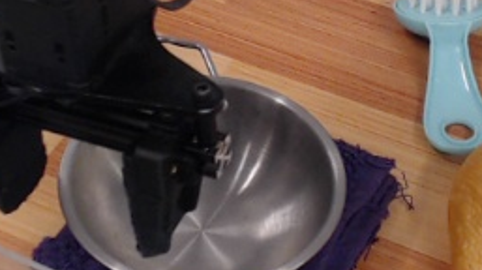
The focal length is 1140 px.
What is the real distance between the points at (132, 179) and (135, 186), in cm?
0.3
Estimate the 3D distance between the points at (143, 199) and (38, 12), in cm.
6.7
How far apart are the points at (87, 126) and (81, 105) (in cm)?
0.7
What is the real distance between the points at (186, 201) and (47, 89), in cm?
6.8
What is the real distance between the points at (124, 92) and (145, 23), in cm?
3.2
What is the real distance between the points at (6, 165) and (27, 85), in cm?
5.3
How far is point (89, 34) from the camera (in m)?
0.322
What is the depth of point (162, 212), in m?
0.342
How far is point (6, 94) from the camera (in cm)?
35.4
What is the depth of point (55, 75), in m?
0.326
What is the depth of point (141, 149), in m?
0.329
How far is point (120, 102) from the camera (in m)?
0.325
